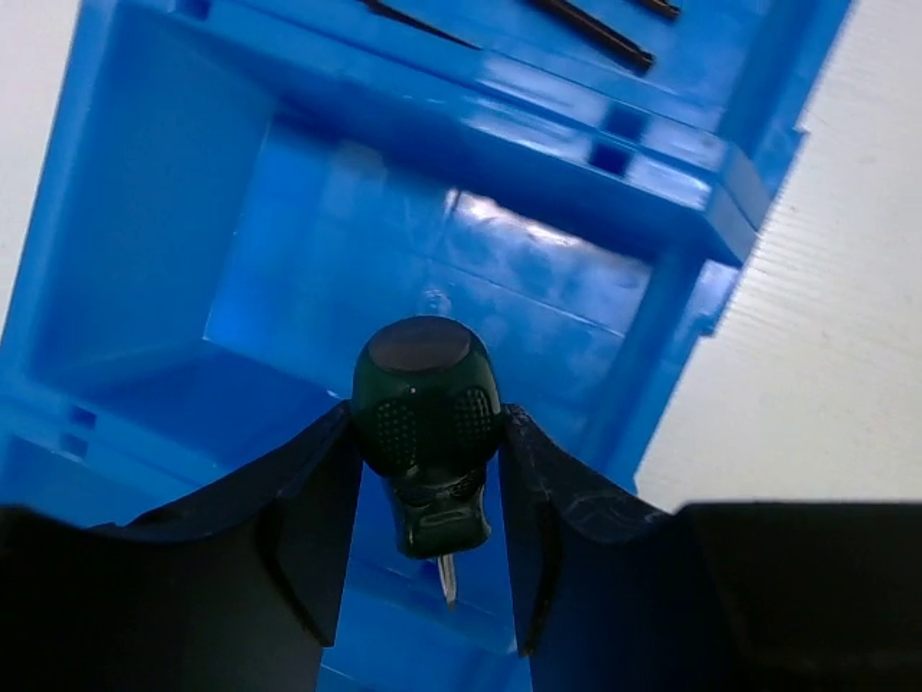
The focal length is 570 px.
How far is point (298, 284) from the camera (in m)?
0.294
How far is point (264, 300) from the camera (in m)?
0.298
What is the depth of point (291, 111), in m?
0.276
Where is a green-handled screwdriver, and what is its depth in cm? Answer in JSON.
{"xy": [427, 414], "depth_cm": 12.4}
